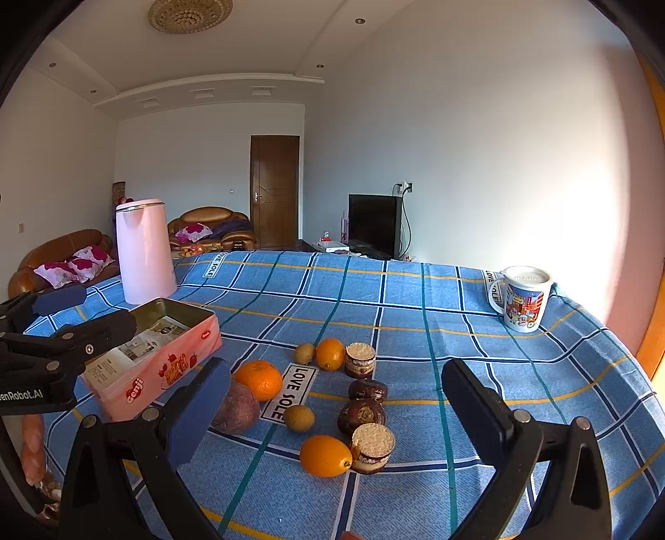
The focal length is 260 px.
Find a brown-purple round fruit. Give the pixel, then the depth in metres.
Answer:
(236, 409), 0.177 metres

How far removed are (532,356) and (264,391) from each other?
365 mm

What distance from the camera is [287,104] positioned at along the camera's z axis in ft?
12.206

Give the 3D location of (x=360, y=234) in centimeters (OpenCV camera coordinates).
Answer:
(21.3, -43.9, 215.2)

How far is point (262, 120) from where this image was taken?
12.080 feet

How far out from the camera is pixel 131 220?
14.72 inches

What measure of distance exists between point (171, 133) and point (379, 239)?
404.1 centimetres

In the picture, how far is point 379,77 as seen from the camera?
68.48 inches

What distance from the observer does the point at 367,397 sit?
0.714 feet

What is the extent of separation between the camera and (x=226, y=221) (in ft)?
11.673

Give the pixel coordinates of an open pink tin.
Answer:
[154, 353]

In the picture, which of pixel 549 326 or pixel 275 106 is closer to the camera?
pixel 549 326

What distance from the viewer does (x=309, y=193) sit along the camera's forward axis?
4011 millimetres

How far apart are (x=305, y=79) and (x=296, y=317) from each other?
3943 millimetres

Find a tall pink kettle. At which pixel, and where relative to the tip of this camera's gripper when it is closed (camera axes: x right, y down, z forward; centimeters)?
(144, 251), offset (-39.3, -10.7, 28.3)

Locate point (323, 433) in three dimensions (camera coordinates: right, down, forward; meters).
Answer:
(-0.011, 0.130, 0.200)

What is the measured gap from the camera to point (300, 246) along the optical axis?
4491 mm

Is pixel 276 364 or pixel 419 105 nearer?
pixel 276 364

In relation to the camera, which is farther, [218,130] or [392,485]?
[218,130]

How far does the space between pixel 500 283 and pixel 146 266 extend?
737 millimetres

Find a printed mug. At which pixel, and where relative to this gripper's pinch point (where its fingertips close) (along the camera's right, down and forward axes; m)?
(523, 299), offset (0.307, -0.014, 0.208)
